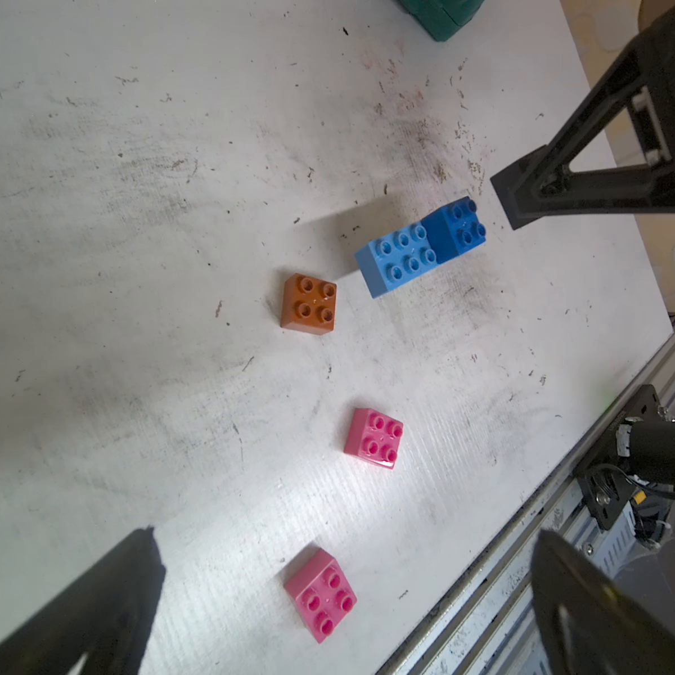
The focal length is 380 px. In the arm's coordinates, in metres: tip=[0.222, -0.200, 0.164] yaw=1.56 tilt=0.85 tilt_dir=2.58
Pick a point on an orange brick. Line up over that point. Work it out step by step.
Orange brick: at (309, 305)
Going straight down, the gripper lands at: (214, 482)
Offset right in the image ~ 0.047 m
Offset up in the image ~ 0.102 m
Image right, in the arm's axes = (cos(yaw), sin(yaw)) = (cos(1.56), sin(1.56)) = (0.011, 1.000)
Image up, in the arm's axes = (-sin(yaw), cos(yaw)) = (-1.000, 0.011)
Move = offset right * image right + offset up * image up = 0.047 * (0.011, 1.000) + 0.102 * (-1.000, 0.011) = (-0.101, 0.048) m
New position = tip + move = (0.222, -0.200) + (-0.101, 0.048) = (0.121, -0.152) m
Length of the move = sqrt((-0.101)**2 + 0.048**2) = 0.112 m
Lined up before moving (within 0.02 m)? 0.112 >= 0.02, so no
